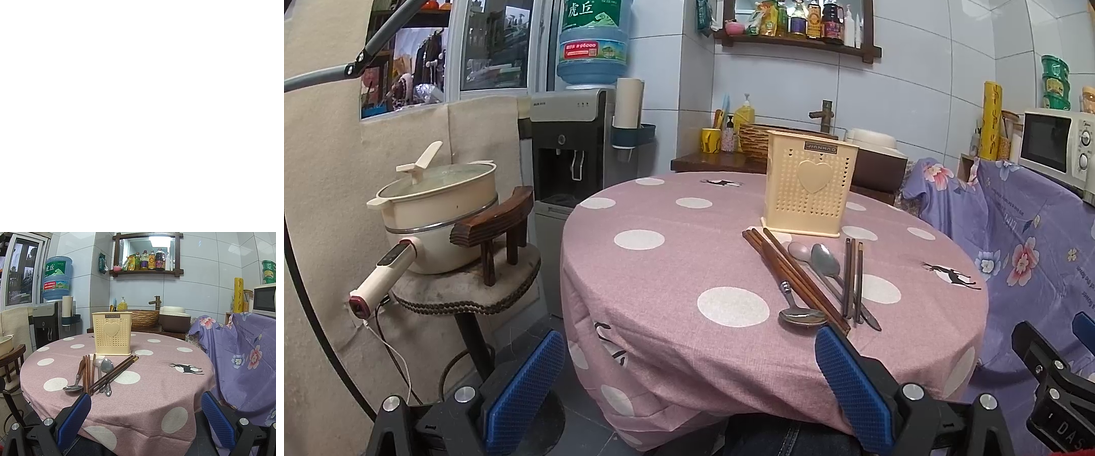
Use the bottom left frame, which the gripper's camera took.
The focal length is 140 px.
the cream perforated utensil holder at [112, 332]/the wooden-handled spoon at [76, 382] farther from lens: the cream perforated utensil holder
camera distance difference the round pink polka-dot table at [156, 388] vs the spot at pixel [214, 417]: 22.1 centimeters
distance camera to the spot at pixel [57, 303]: 89.9 centimeters
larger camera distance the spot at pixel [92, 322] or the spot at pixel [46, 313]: the spot at pixel [92, 322]
